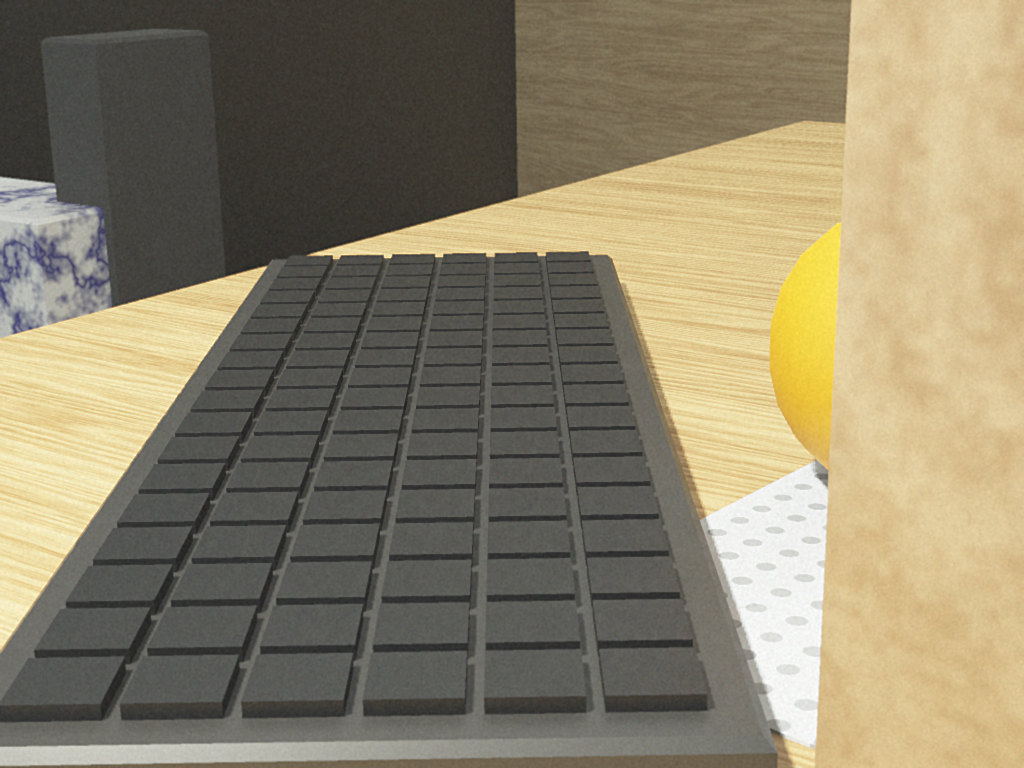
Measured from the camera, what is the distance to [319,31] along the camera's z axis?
3.85 meters

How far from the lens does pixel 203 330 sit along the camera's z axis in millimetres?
524

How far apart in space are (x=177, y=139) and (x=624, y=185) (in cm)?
73.0

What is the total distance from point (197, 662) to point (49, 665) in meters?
0.02

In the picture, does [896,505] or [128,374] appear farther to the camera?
[128,374]

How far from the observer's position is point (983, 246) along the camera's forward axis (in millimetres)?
182

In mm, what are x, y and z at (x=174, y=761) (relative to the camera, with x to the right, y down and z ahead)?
(-51, 57, 228)

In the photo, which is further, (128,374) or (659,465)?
(128,374)

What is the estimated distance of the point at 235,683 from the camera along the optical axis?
24.8cm

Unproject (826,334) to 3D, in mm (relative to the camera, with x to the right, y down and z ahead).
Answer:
(69, -11, 333)

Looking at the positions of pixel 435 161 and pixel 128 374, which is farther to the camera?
pixel 435 161

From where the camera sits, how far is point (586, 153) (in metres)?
4.14

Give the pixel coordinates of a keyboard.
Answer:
[396,546]

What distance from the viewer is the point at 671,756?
0.23 meters

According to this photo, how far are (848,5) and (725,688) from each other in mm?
3342

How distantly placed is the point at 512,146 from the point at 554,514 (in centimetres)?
409.9

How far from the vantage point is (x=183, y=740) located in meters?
0.23

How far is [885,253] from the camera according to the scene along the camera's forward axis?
19.2cm
